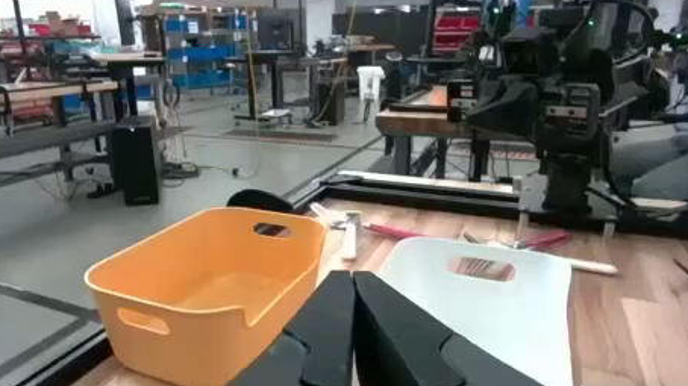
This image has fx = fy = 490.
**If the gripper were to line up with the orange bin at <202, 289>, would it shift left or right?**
left

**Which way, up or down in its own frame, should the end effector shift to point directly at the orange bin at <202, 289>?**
down

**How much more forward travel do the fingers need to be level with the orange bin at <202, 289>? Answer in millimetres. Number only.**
354

